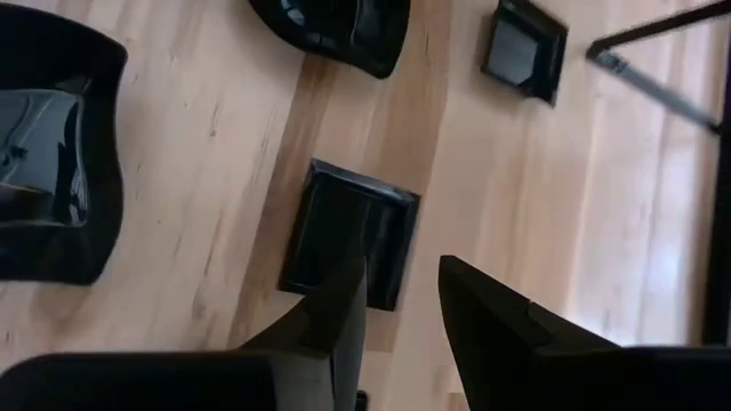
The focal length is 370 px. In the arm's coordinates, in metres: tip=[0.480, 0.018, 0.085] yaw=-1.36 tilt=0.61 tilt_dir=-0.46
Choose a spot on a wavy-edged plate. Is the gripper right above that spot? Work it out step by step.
Wavy-edged plate: at (51, 160)
Spot straight below the gripper: (324, 259)
Error right in the image ≈ -0.111 m
Error up in the image ≈ 0.038 m
Image right, in the arm's axes = (cos(yaw), sin(yaw)) = (cos(-1.36), sin(-1.36)) = (0.209, -0.978)
Image up, in the arm's axes = (-sin(yaw), cos(yaw)) = (0.978, 0.209)
Move = error right × image right + error up × image up = -0.111 × (0.209, -0.978) + 0.038 × (0.978, 0.209) = (0.014, 0.117) m
Goal = tip + move = (0.480, 0.018) + (0.014, 0.117) = (0.494, 0.135) m
Length of the move = √(0.014² + 0.117²) = 0.118 m
Lined up (within 0.02 m)? 0.118 ≥ 0.02, so no
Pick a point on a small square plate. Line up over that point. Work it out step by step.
Small square plate: at (347, 233)
Spot straight below the gripper: (324, 259)
Error right in the image ≈ 0.012 m
Error up in the image ≈ 0.013 m
Image right, in the arm's axes = (cos(yaw), sin(yaw)) = (cos(-1.36), sin(-1.36)) = (0.209, -0.978)
Image up, in the arm's axes = (-sin(yaw), cos(yaw)) = (0.978, 0.209)
Move = error right × image right + error up × image up = 0.012 × (0.209, -0.978) + 0.013 × (0.978, 0.209) = (0.015, -0.009) m
Goal = tip + move = (0.480, 0.018) + (0.015, -0.009) = (0.495, 0.009) m
Length of the move = √(0.015² + (-0.009)²) = 0.017 m
Lined up before moving (within 0.02 m)? 0.017 < 0.02, so yes
